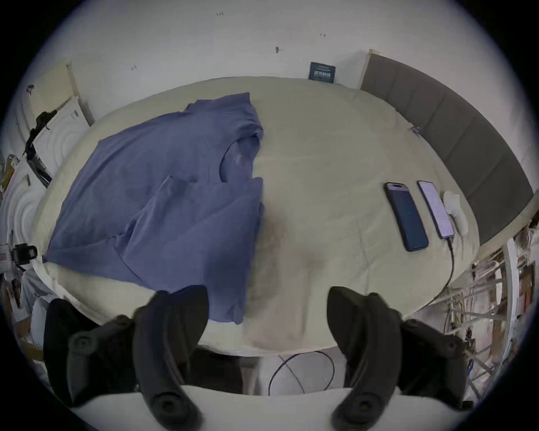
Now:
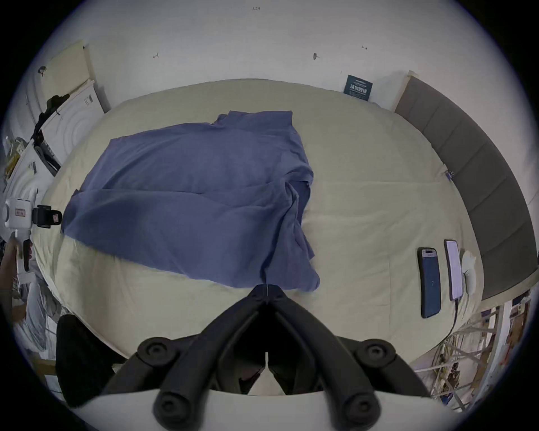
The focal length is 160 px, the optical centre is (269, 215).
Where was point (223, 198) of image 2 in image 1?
[187, 156]
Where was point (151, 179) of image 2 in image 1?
[132, 157]
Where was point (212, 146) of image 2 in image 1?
[181, 126]
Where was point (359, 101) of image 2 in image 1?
[323, 83]
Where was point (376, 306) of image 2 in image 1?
[342, 231]
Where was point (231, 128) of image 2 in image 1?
[198, 112]
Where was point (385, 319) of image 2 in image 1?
[357, 246]
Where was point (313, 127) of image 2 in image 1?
[269, 103]
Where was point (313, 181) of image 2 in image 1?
[263, 136]
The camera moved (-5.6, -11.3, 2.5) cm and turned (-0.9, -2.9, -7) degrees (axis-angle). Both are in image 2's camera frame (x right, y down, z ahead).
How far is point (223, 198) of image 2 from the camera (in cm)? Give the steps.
Same point in image 1: (187, 156)
Lens distortion: too large to triangulate
Depth ≈ 26.3 cm
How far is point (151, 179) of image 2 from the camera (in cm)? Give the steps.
Same point in image 1: (132, 157)
Lens distortion: too large to triangulate
Depth ≈ 27.4 cm
